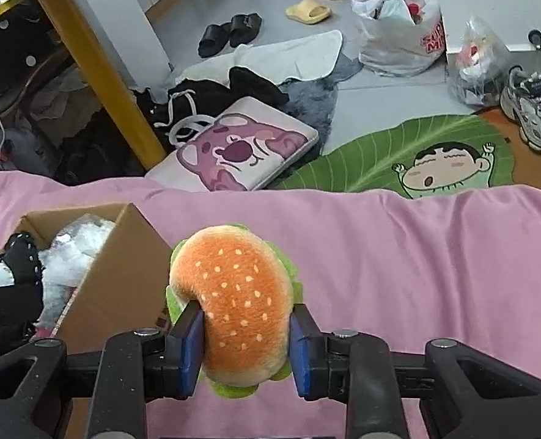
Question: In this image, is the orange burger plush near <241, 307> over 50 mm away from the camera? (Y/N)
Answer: Y.

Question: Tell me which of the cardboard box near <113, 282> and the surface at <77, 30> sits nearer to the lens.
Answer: cardboard box near <113, 282>

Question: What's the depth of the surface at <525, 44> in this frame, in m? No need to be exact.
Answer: 1.02

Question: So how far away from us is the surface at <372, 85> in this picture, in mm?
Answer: 1265

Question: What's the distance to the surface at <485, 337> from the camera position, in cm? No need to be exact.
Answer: 25

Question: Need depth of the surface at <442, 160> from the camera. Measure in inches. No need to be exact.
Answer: 39

